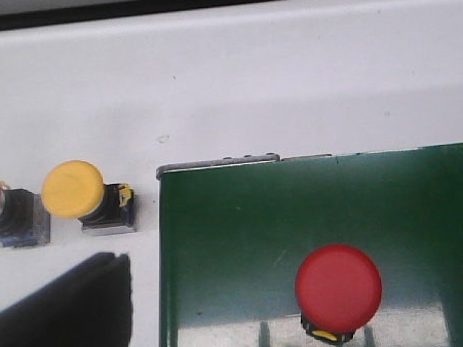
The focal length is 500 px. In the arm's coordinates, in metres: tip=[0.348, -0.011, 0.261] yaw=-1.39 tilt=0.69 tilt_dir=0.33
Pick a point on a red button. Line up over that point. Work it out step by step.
Red button: at (338, 280)
Spot straight below the gripper: (321, 326)
Offset right in the image: about 0.008 m
Offset up in the image: about 0.019 m
Image right, in the arm's axes = (cos(yaw), sin(yaw)) = (cos(-1.39), sin(-1.39)) = (0.180, -0.984)
Image up, in the arm's axes = (-sin(yaw), cos(yaw)) = (0.984, 0.180)
Move = offset right * image right + offset up * image up = 0.008 * (0.180, -0.984) + 0.019 * (0.984, 0.180) = (0.020, -0.004) m
Target = tip + move = (0.348, -0.011) + (0.020, -0.004) = (0.368, -0.015) m
Length of the move = sqrt(0.020^2 + (-0.004)^2) = 0.02040 m
Lined up already (within 0.02 m)? 0.02040 >= 0.02, so no
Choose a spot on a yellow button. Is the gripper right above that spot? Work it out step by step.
Yellow button: at (73, 188)
Spot straight below the gripper: (321, 326)
Offset right in the image: about -0.156 m
Offset up in the image: about 0.078 m
Image right, in the arm's axes = (cos(yaw), sin(yaw)) = (cos(-1.39), sin(-1.39)) = (0.180, -0.984)
Image up, in the arm's axes = (-sin(yaw), cos(yaw)) = (0.984, 0.180)
Move = offset right * image right + offset up * image up = -0.156 * (0.180, -0.984) + 0.078 * (0.984, 0.180) = (0.049, 0.168) m
Target = tip + move = (0.348, -0.011) + (0.049, 0.168) = (0.397, 0.157) m
Length of the move = sqrt(0.049^2 + 0.168^2) = 0.175 m
Lined up (within 0.02 m)? 0.175 >= 0.02, so no
